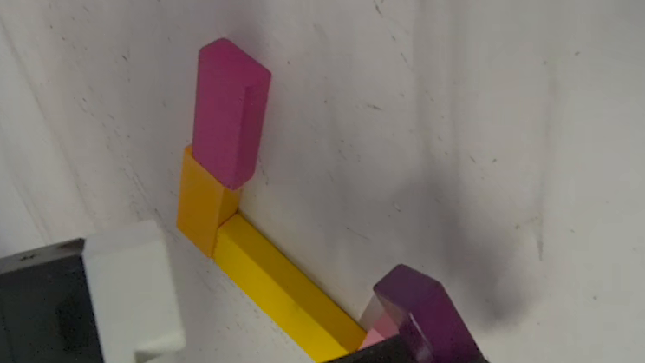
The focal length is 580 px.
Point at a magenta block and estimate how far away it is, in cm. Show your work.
Pixel: (232, 112)
Endpoints: (226, 187), (235, 44)
Apparent size = sqrt((235 - 226)^2 + (187 - 44)^2) = 143 px
Actual size ≈ 6.3 cm
Distance from the camera = focal length * actual size / apparent size = 580 * 6.3 / 143 = 25.6 cm
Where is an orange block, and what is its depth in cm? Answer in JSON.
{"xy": [205, 202], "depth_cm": 29.3}
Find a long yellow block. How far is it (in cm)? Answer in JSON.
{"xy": [286, 297], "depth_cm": 28.8}
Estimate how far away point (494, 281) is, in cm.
21.8
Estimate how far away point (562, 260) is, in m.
0.196
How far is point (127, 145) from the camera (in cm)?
35.4
